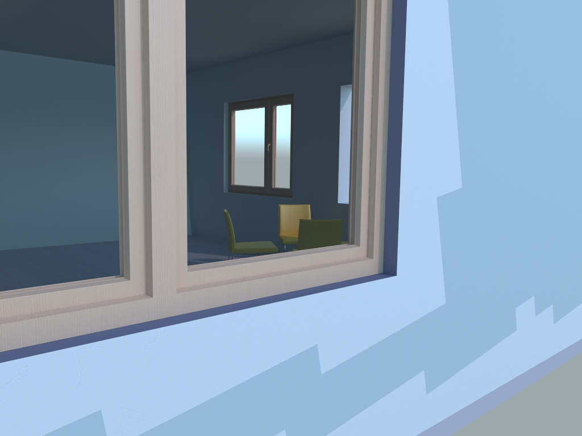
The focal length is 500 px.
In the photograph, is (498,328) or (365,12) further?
(498,328)

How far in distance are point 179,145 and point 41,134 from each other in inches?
238

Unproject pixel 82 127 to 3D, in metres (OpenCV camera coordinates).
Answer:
(-2.86, -1.25, 6.93)

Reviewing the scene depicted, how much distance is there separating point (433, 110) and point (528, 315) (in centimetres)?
145

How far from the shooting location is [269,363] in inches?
60.7

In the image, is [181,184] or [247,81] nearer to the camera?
[181,184]

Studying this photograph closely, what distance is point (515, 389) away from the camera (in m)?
2.74

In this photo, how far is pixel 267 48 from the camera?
6.01 meters

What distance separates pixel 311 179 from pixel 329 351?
4.21 m

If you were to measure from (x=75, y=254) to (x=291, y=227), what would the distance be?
8.98ft

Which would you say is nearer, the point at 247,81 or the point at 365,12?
the point at 365,12

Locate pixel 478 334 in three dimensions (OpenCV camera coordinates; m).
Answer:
(0.90, 0.56, 2.41)

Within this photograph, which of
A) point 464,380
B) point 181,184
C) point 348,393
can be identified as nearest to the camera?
point 181,184

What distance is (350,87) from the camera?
549 centimetres

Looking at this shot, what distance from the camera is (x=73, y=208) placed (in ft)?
22.4

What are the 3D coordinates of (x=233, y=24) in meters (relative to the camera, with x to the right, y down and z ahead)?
(-0.57, -1.92, 5.00)

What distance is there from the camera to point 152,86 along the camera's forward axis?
1.28 metres

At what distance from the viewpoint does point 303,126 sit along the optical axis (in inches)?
232

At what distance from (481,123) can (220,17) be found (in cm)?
327

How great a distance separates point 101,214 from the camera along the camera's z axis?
7068 millimetres

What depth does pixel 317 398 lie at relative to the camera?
170 cm

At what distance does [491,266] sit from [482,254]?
124mm

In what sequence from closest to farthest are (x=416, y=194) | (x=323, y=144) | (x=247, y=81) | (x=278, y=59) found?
(x=416, y=194) < (x=323, y=144) < (x=278, y=59) < (x=247, y=81)
